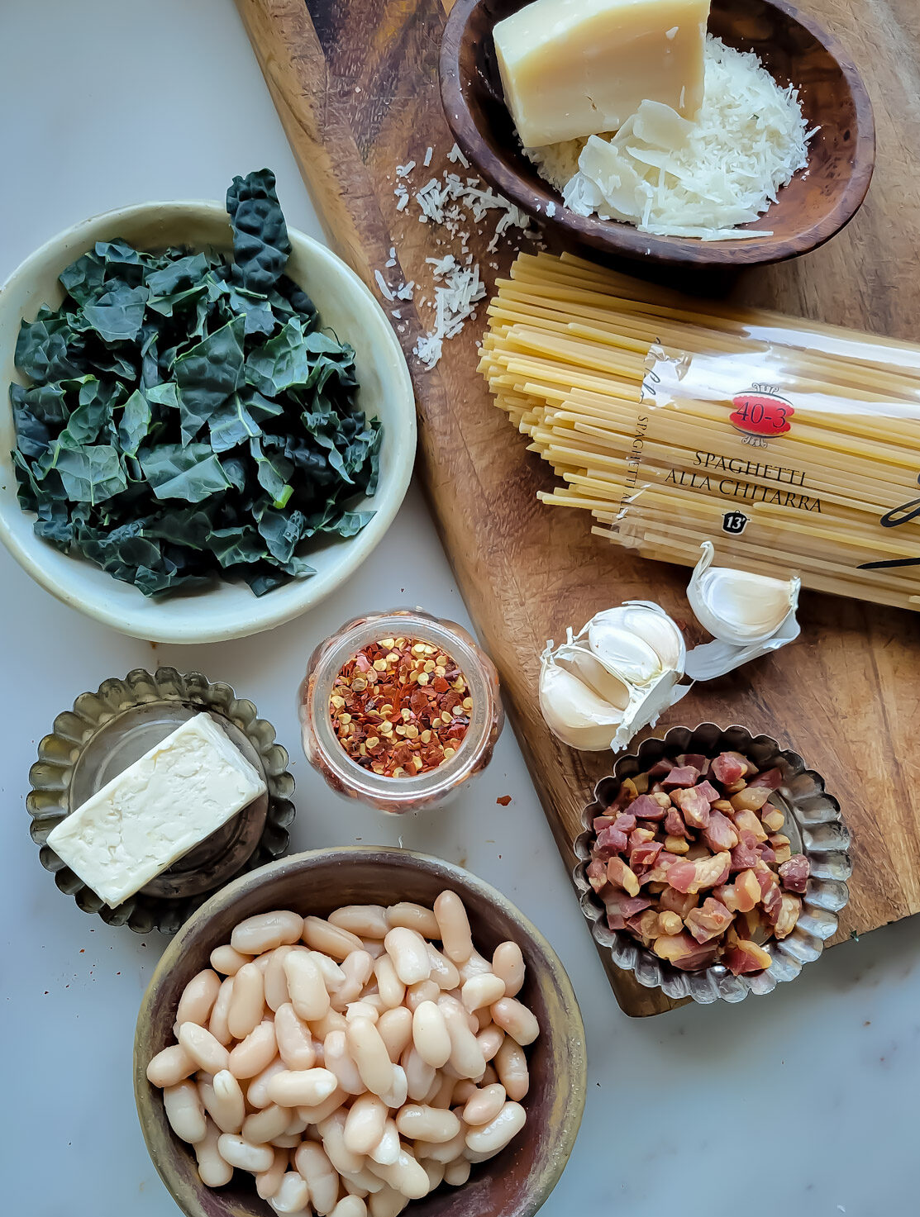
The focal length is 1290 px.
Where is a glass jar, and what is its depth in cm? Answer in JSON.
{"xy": [369, 779], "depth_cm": 36.2}
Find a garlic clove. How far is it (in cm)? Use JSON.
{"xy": [739, 601], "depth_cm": 37.3}
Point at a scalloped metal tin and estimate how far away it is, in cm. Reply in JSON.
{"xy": [801, 830], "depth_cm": 37.4}
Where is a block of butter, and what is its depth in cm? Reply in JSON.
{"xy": [157, 810], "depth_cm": 35.9}
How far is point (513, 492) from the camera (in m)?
0.395
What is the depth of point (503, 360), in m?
0.366
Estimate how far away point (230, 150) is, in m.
0.413
